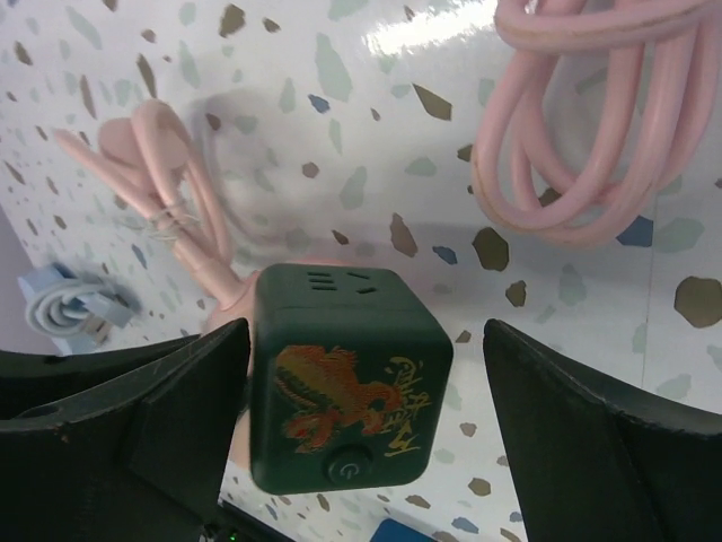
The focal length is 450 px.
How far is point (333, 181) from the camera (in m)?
0.21
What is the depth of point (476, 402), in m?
0.22
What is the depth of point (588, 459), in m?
0.08
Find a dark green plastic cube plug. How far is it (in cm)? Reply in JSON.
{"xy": [352, 355], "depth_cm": 11.8}
